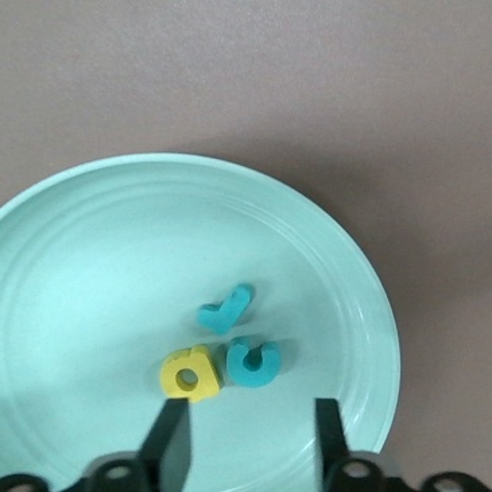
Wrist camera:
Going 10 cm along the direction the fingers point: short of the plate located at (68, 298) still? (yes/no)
No
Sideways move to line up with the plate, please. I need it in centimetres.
Left by 8.5 cm
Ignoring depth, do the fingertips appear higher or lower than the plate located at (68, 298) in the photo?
Lower
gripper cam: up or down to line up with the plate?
Up
